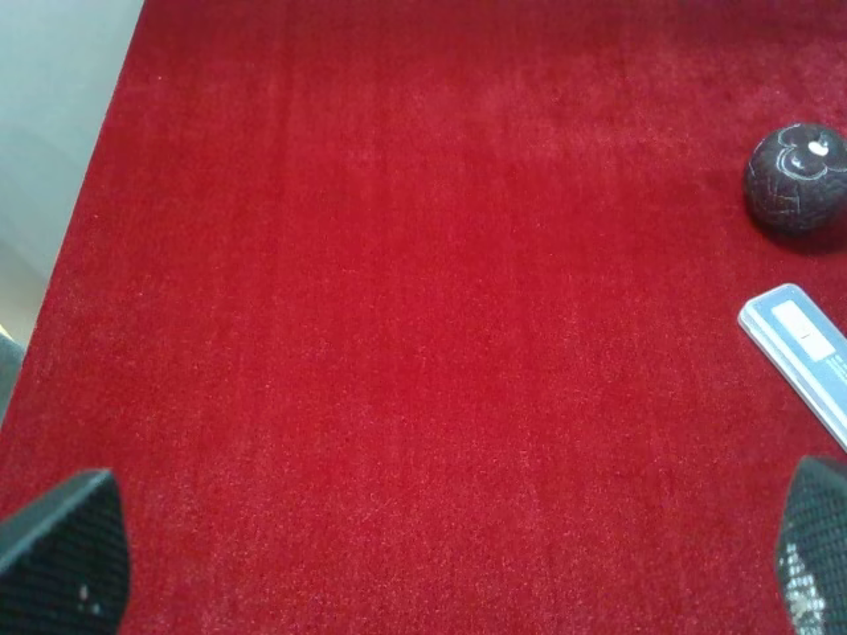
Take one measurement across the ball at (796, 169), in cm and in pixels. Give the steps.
Actual size ≈ 6.3 cm
Endpoints: (796, 123), (796, 234)
Size in the image = 234 - 123 = 111 px
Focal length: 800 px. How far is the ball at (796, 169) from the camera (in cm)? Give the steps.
Distance from the camera = focal length · actual size / size in the image = 800 · 6.3 / 111 = 45.4 cm
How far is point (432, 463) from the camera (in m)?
0.397
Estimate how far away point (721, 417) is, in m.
0.413
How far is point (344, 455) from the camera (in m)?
0.400
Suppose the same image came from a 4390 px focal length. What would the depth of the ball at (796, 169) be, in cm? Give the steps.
Distance from the camera = focal length · actual size / size in the image = 4390 · 6.3 / 111 = 249.2 cm
